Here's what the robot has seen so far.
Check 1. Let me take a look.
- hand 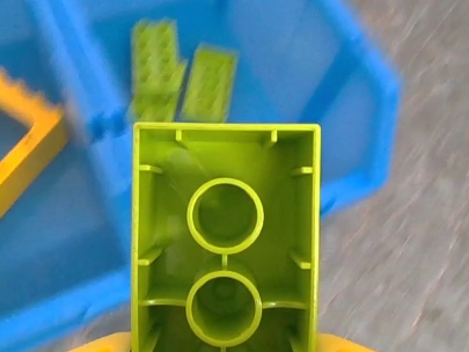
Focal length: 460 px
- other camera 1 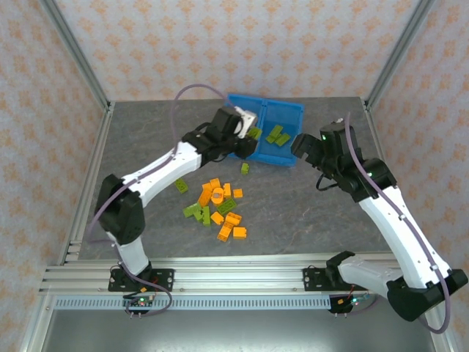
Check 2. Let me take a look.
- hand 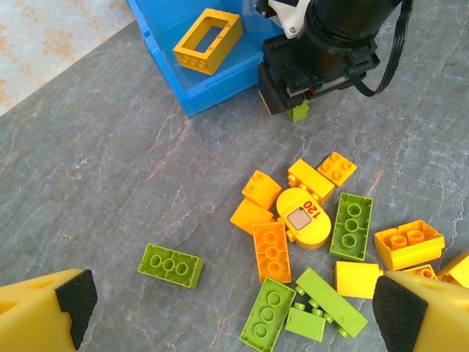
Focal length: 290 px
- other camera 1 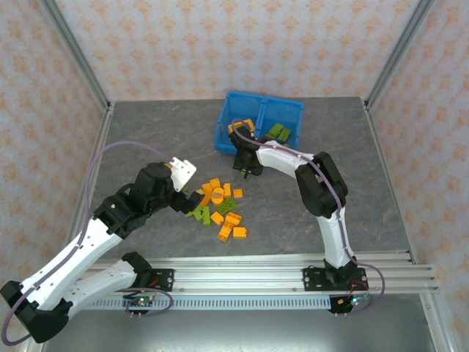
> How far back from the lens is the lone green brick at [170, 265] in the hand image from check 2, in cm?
31.3 cm.
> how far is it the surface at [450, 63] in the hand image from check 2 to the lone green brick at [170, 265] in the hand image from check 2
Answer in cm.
42.3 cm.
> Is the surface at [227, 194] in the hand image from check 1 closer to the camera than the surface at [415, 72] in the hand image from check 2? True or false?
True.
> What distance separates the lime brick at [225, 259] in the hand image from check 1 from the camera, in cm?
7.6 cm.
